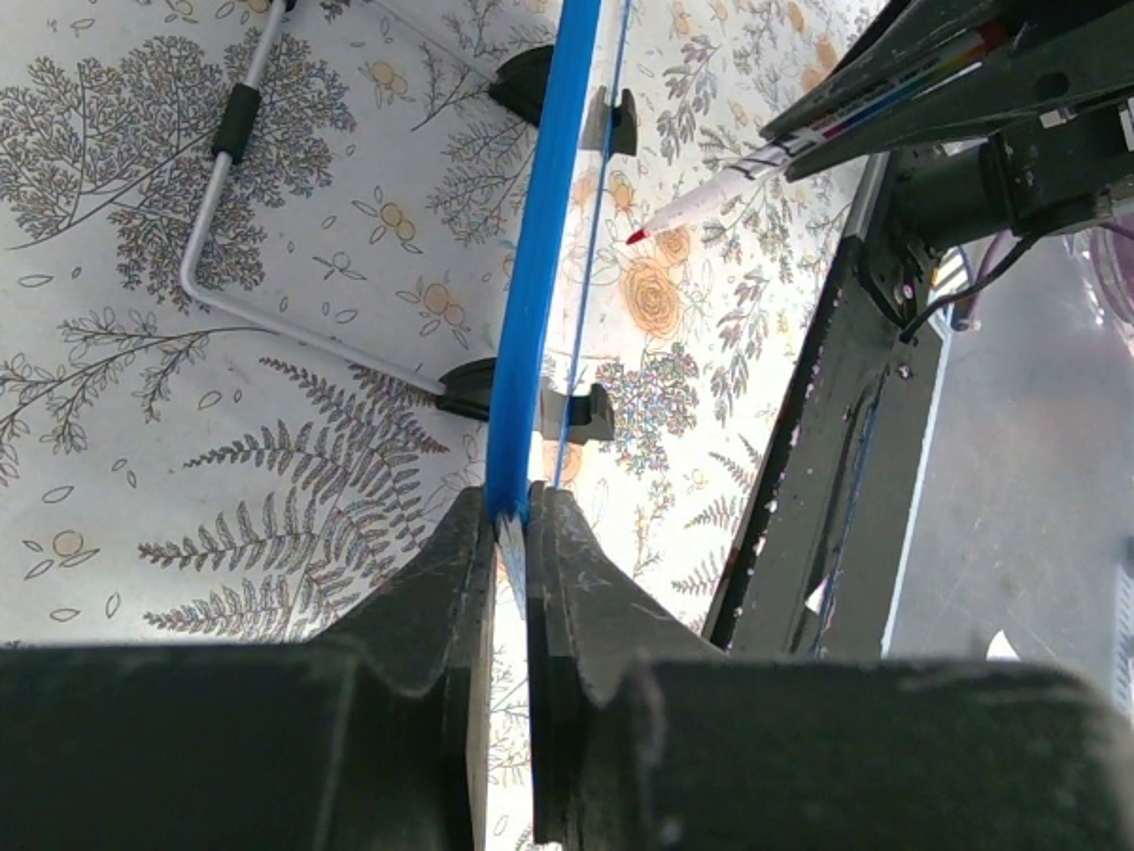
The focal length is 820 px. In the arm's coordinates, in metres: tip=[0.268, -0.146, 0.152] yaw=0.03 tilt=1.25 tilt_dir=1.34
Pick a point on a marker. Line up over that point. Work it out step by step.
Marker: pixel (978, 42)
Spot straight below the gripper: (254, 565)
Error right in the picture ~ 0.134 m
Error up in the picture ~ 0.145 m
Picture right, in the arm's axes = (cos(yaw), sin(yaw)) = (cos(0.03), sin(0.03)) = (1.000, 0.030)
Picture up, in the arm's axes = (-sin(yaw), cos(yaw)) = (-0.030, 1.000)
Move = error right * picture right + error up * picture up = 0.134 * (1.000, 0.030) + 0.145 * (-0.030, 1.000) = (0.130, 0.149) m
New position = tip + move = (0.268, -0.146) + (0.130, 0.149) = (0.398, 0.003) m
Distance to move = sqrt(0.130**2 + 0.149**2) = 0.198 m
Lined up before moving (within 0.02 m)? 0.198 >= 0.02, so no
